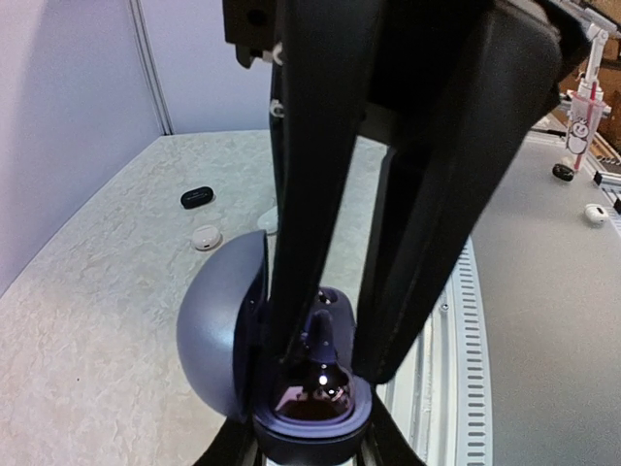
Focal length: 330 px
What depth would a depth sensor at the camera report for the surface at column 490, row 246? around 460 millimetres
Measure the surface at column 84, row 197 to the surface at column 266, row 146, straight line. around 490 millimetres
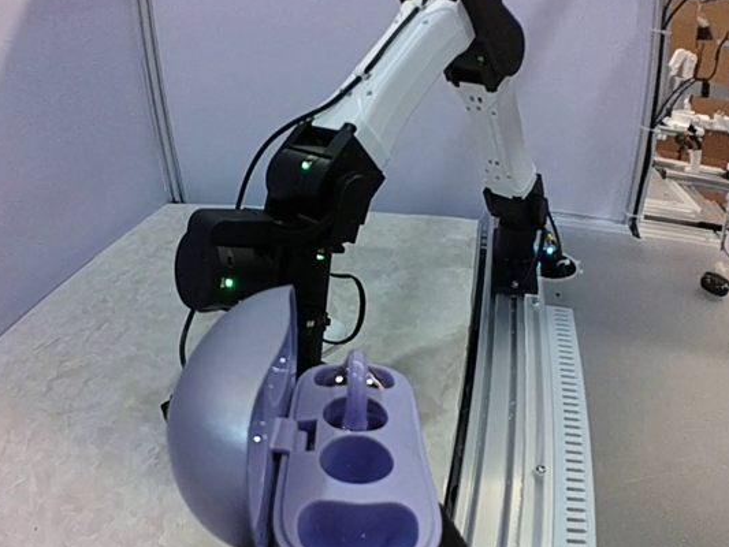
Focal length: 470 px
What depth would a depth sensor at the camera report for the surface at column 520, row 524? around 344 millimetres
Measure the surface at column 26, row 101 to the surface at column 174, row 88, straight line. around 380 millimetres
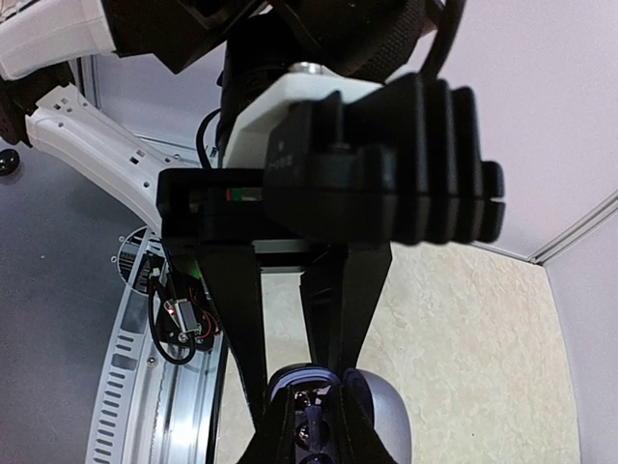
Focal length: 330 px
What depth would a depth sensor at the camera report for the surface at column 267, row 237? around 110 millimetres
Measure the surface at column 267, row 237 to the surface at column 311, row 425, straight line. around 64 millimetres
